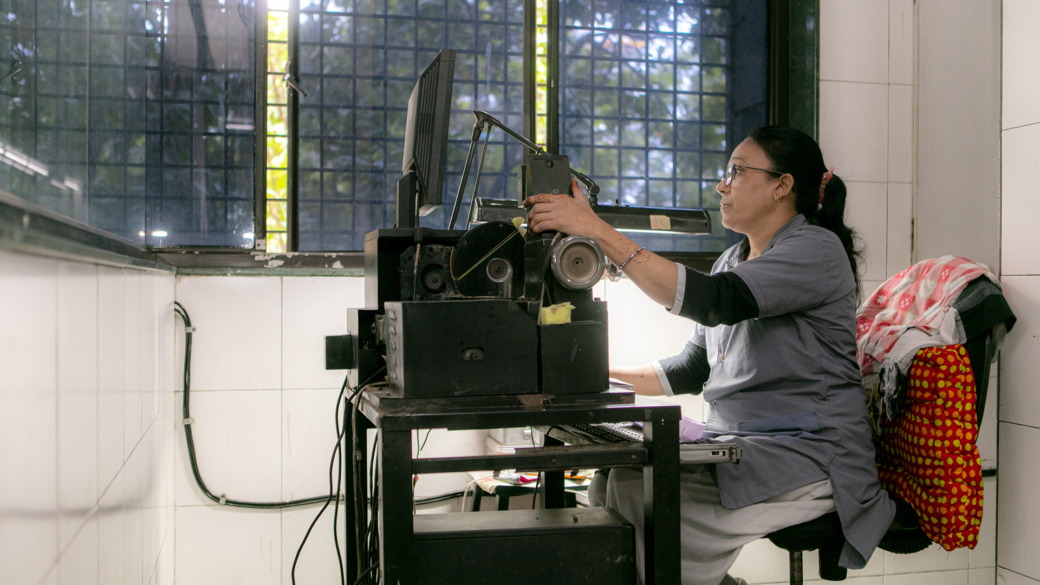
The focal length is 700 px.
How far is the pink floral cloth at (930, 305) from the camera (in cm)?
166.5
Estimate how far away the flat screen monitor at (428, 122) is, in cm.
136.8
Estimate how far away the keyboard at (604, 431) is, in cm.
131.9
